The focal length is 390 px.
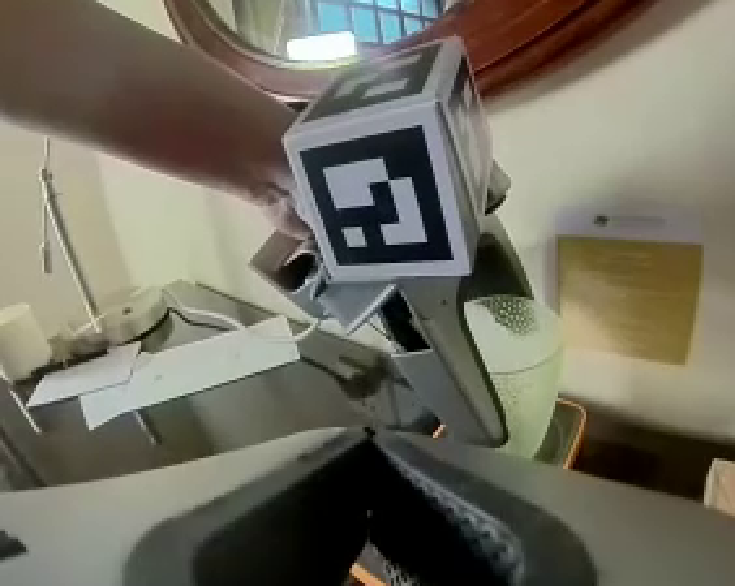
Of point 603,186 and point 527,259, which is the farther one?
point 527,259

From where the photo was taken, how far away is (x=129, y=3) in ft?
1.917

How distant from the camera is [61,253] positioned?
1.030 metres

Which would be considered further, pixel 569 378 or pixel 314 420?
pixel 314 420

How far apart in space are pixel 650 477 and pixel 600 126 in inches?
9.57

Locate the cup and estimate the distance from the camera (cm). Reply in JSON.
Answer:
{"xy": [522, 355], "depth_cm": 22.1}

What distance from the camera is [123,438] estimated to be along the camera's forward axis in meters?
0.363

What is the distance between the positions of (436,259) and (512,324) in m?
0.125

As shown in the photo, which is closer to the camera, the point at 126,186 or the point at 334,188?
the point at 334,188

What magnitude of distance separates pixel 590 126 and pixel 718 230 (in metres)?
0.107

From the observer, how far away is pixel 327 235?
0.157m

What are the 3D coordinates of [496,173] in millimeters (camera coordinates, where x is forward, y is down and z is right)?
(185, -59, 65)

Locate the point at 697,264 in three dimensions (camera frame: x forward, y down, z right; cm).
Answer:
(21.0, -1.2, 21.4)

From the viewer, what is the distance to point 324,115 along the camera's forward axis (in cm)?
13.2

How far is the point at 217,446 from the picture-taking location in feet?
1.126

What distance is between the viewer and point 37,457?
338mm

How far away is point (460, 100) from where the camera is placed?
0.129 m

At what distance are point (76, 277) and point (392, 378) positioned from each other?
1.803ft
